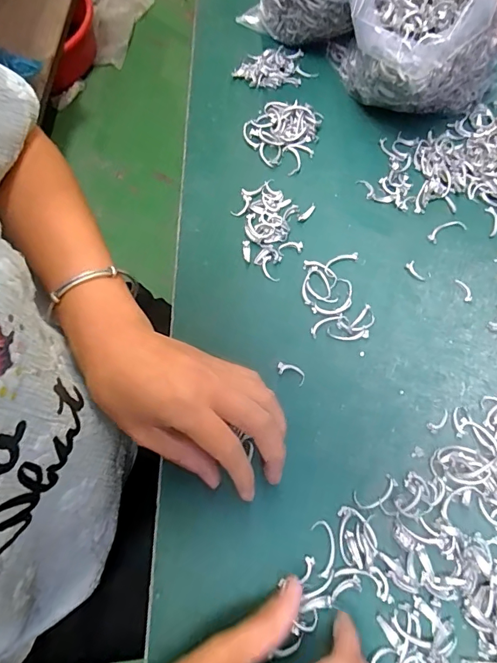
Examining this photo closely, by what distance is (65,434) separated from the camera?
0.251 metres

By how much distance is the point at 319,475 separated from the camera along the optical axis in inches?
12.08

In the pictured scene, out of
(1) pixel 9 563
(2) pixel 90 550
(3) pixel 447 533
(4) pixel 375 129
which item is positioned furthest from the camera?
(4) pixel 375 129

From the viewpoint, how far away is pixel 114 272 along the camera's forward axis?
310mm

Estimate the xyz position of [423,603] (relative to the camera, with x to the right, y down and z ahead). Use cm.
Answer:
(10.6, 15.9, 27.9)

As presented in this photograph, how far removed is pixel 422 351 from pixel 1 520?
0.276 m

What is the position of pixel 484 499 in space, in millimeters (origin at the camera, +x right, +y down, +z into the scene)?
(155, 106, 290)

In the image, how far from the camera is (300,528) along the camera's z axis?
29.8 centimetres

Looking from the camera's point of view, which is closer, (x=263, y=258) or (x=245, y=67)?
(x=263, y=258)

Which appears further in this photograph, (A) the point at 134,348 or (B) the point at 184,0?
(B) the point at 184,0

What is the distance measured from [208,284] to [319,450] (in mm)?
151

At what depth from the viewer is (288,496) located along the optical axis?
0.999 ft

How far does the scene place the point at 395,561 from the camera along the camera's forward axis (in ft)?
0.939

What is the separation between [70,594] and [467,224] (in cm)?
41.3

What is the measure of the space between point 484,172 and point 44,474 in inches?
15.59

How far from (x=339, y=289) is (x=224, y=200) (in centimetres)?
13.1

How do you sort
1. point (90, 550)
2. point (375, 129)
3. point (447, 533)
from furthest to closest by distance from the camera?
point (375, 129)
point (90, 550)
point (447, 533)

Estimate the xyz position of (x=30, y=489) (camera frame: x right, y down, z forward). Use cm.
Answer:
(-11.0, 7.8, 24.4)

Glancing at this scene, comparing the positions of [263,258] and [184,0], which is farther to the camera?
[184,0]

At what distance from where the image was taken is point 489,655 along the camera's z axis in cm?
26.9

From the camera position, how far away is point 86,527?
0.314m

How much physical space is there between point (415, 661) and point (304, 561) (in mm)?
78

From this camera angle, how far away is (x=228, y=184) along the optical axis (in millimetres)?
377
